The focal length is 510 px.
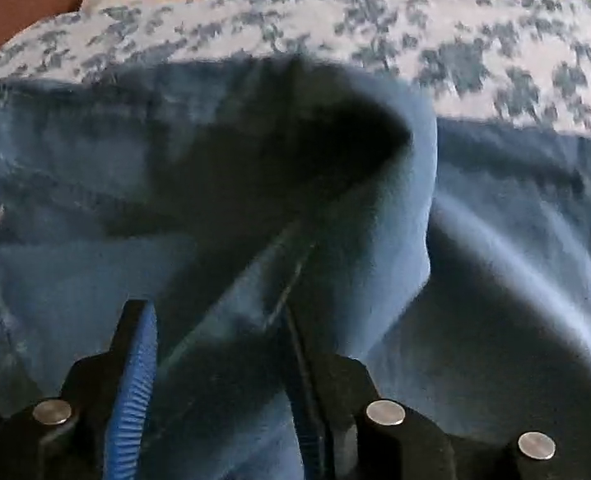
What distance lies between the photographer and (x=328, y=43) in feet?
1.139

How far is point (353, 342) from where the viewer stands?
0.142m

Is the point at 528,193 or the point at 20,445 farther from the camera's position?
the point at 528,193

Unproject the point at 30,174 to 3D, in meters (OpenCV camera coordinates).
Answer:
(-0.156, -0.037, 0.268)

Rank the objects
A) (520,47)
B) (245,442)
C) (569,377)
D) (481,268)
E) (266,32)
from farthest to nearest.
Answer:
(266,32) → (520,47) → (481,268) → (569,377) → (245,442)

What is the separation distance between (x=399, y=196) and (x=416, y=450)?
3.71 inches

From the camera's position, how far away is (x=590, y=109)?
0.877 feet

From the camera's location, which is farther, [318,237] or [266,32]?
[266,32]

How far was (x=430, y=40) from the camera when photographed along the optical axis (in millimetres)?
332

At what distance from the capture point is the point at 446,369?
0.576 ft

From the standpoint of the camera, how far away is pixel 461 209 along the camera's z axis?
209 millimetres

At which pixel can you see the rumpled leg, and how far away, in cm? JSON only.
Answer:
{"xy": [346, 223], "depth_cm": 15.2}

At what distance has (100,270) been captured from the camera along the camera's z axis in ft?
0.612

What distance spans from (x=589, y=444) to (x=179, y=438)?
5.47 inches

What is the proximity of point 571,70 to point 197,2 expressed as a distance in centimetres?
33.9

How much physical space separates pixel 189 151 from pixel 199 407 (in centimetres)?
15.3

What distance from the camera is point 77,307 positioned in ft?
0.561

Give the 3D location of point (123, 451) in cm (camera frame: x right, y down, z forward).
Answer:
(-2.8, 3.7, 7.8)
